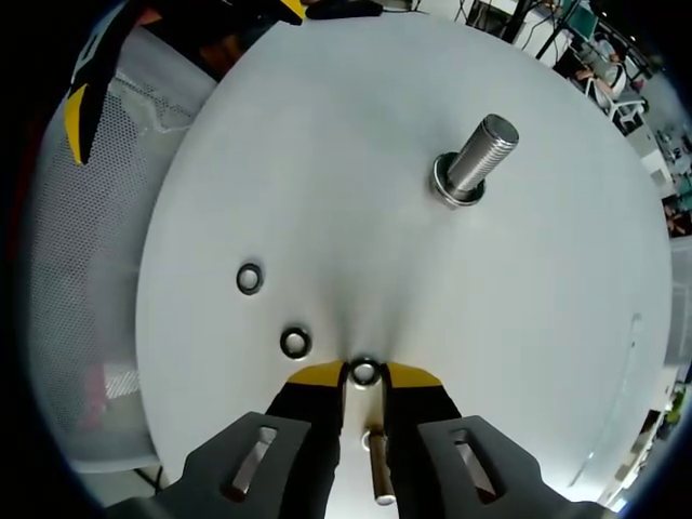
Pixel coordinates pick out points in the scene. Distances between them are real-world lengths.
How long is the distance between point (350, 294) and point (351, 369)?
0.139 ft

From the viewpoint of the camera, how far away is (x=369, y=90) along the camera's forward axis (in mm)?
148

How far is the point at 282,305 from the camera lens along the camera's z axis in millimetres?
125

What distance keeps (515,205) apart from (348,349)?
151mm

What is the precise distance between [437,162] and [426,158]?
0.02m

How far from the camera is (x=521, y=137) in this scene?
145mm

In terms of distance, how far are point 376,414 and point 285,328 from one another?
0.07 meters

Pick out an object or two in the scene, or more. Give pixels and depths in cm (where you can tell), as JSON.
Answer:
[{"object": "large threaded bolt", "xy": [482, 150], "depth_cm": 8.3}, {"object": "thin metal pin", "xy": [374, 465]}, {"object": "small washer", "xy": [366, 372], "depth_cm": 11.9}]

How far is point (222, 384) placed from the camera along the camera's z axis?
0.12 metres

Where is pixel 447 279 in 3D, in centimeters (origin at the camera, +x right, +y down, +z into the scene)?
(5.4, 0.9, 12.7)

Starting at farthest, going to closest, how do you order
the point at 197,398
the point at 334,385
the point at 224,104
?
the point at 224,104
the point at 197,398
the point at 334,385

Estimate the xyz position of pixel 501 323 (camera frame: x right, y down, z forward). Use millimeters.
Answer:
(94, 38, 123)

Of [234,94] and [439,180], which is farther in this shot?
[234,94]

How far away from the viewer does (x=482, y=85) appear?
15.4 centimetres

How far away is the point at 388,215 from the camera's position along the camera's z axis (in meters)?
0.13

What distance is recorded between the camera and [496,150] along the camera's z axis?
3.04 inches

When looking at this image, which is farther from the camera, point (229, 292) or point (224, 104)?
point (224, 104)

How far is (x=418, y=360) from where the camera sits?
12.0cm
